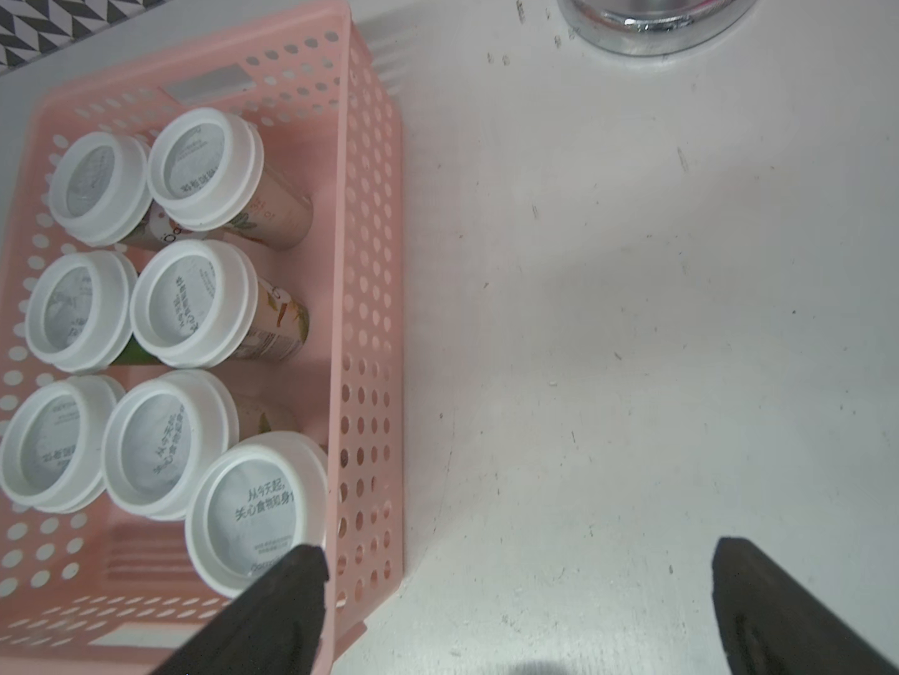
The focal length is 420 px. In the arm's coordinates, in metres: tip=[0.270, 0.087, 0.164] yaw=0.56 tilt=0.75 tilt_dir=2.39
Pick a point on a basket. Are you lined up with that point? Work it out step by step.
Basket: pixel (368, 289)
Where the gripper would land if lowered straight down: (555, 482)
Offset right in the picture ≈ -0.102 m
Offset up in the picture ≈ 0.101 m
Picture right, in the arm's axes = (cos(yaw), sin(yaw)) = (cos(0.56), sin(0.56)) = (0.847, 0.531)
Picture up, in the arm's axes = (-sin(yaw), cos(yaw)) = (-0.531, 0.847)
Move = offset right × picture right + offset up × picture up = -0.102 × (0.847, 0.531) + 0.101 × (-0.531, 0.847) = (-0.140, 0.031) m
Goal = tip + move = (0.270, 0.087) + (-0.140, 0.031) = (0.130, 0.118) m
Distance to move = √((-0.140)² + 0.031²) = 0.143 m
Lined up (within 0.02 m)? 0.143 ≥ 0.02, so no
